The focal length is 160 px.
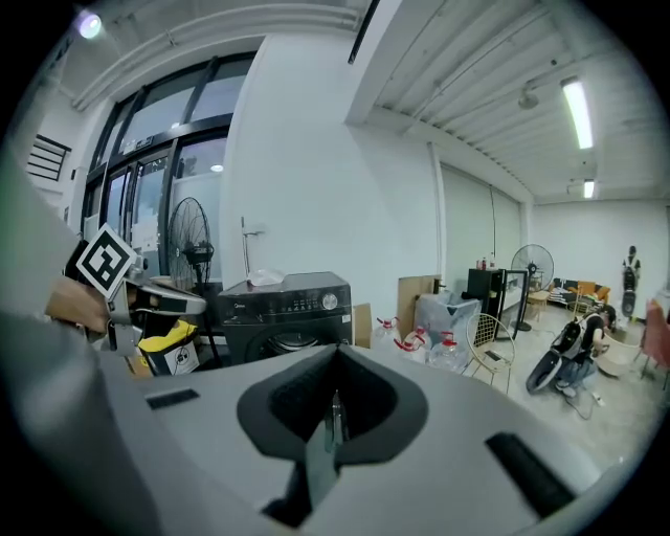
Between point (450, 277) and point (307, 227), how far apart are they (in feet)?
6.825

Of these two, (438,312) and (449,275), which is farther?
(449,275)

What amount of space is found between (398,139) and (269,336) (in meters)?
2.309

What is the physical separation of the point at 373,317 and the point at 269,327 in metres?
1.242

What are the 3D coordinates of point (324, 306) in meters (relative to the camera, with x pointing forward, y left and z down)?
(0.674, 0.055, 0.166)

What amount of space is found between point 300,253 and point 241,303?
0.854 m

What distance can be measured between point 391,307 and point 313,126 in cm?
211.9

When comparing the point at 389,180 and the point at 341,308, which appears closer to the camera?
the point at 341,308

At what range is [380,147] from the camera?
4.884 feet

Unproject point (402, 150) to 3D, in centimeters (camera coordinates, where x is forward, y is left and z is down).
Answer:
(155.3, -78.5, -140.8)

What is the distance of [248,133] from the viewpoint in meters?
1.179

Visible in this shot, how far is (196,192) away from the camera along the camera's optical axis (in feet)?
4.628

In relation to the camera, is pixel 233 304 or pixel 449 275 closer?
pixel 233 304

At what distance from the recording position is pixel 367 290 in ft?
5.219

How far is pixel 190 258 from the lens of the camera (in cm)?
93.1

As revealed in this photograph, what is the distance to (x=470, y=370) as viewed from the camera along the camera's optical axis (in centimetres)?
124.1

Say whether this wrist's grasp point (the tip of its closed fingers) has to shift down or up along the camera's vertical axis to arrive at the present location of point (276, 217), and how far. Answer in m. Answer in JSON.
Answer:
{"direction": "up", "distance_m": 0.510}

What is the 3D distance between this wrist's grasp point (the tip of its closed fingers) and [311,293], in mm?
572

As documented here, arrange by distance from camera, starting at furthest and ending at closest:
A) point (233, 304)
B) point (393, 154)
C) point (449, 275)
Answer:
point (449, 275) → point (393, 154) → point (233, 304)

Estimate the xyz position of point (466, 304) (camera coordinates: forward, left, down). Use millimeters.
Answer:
(1212, -1205, 336)

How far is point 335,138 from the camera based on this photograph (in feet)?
4.508

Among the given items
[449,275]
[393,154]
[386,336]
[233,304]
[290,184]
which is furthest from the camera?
[449,275]

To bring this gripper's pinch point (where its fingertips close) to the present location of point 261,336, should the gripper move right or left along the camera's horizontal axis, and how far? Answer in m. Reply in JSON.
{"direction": "left", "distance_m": 0.332}

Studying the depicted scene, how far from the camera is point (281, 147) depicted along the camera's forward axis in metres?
1.271

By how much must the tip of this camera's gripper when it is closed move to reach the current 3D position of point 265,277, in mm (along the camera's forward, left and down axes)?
(682, 367, -1)

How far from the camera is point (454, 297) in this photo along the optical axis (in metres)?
1.541

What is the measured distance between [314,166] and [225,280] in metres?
1.347
